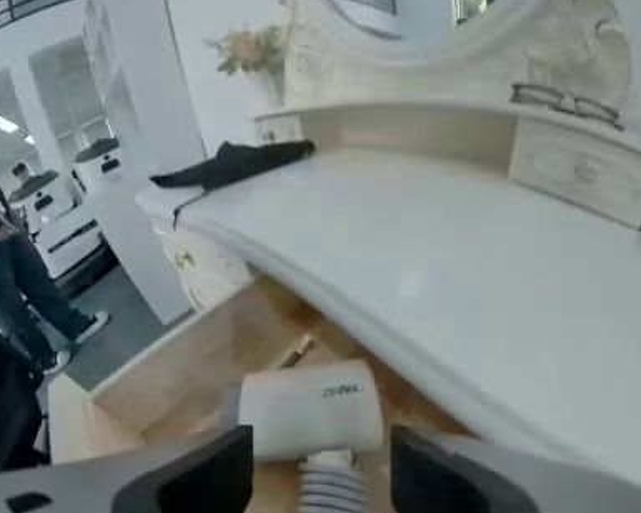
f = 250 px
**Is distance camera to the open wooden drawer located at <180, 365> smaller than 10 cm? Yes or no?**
No

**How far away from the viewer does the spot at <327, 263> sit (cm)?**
Approximately 17.1 cm

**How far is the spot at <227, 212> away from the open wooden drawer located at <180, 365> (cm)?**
Approximately 17.5 cm

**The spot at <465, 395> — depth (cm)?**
Approximately 8.7 cm

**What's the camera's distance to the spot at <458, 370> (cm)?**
Approximately 9.4 cm

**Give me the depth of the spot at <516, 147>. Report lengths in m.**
Approximately 0.249 m

